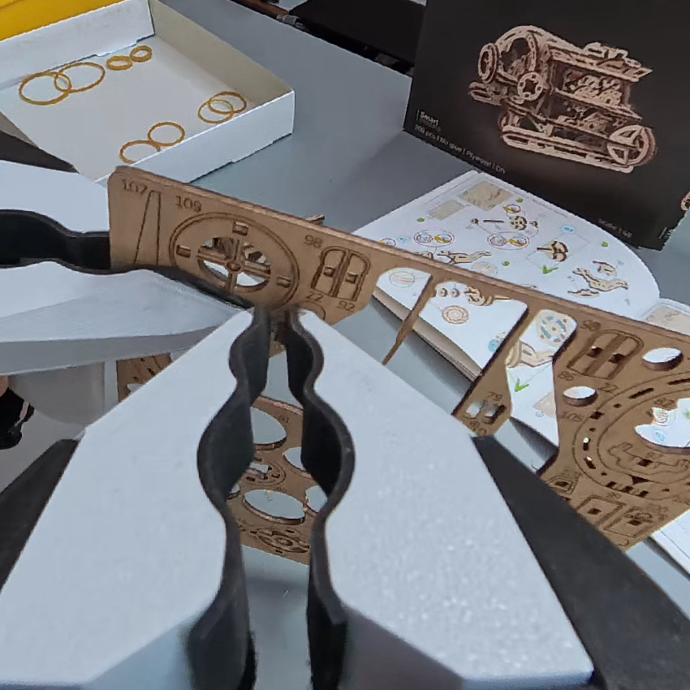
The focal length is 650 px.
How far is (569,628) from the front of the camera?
70mm

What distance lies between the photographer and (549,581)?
75 millimetres

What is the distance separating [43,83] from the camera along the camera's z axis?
1.642ft

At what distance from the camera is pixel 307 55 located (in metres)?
0.564

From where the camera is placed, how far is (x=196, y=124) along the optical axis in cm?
48.6

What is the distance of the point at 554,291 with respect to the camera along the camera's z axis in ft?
1.286

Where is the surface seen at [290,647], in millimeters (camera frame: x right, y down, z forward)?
(-24, 127, 266)

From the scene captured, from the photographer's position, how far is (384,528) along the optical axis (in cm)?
8.1

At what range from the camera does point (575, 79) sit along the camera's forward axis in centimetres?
40.6

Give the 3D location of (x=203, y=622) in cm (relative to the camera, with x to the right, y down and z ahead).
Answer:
(-1.6, 3.0, 6.8)

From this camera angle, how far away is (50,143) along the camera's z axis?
1.499ft

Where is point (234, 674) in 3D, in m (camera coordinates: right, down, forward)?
(-0.014, 0.040, 0.076)
